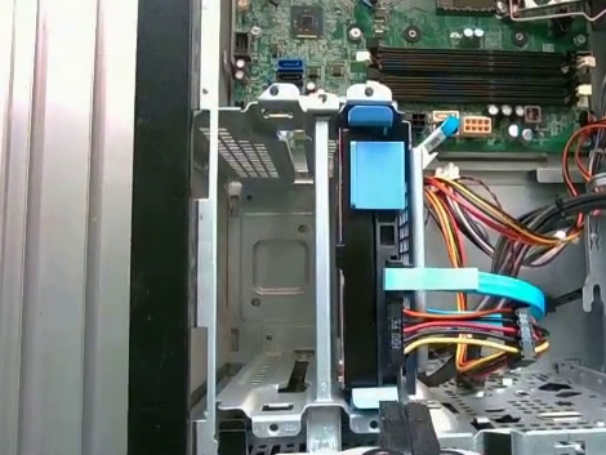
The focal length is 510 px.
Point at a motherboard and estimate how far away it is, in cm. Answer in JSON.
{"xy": [441, 8], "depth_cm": 34.9}
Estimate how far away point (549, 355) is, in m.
0.352
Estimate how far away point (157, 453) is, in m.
0.164
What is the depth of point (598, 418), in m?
0.235
